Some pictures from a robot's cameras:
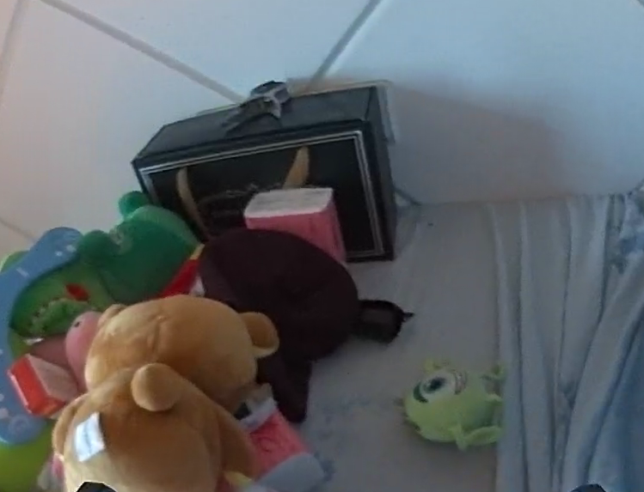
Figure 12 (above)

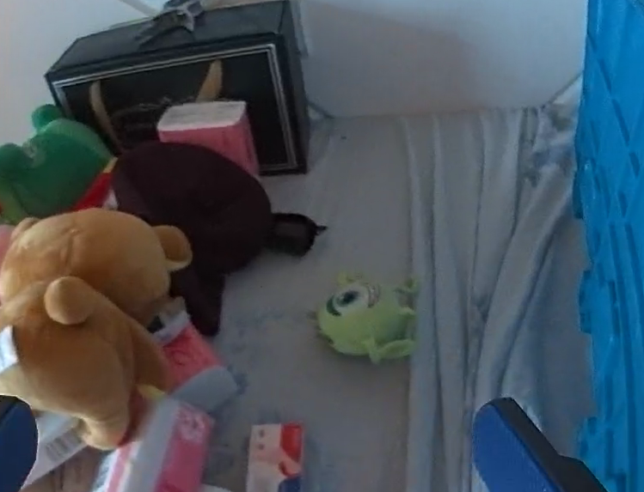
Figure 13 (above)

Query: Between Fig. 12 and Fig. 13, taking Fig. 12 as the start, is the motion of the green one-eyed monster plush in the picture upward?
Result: Yes.
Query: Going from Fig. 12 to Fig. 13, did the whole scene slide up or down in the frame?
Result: Up.
